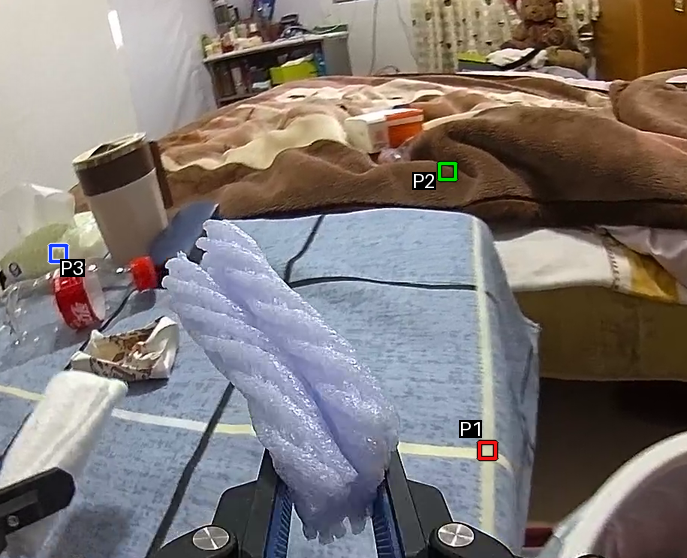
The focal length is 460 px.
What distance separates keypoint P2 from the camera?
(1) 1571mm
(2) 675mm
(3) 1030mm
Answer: (2) 675mm
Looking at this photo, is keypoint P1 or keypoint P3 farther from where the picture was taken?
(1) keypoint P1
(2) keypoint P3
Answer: (2) keypoint P3
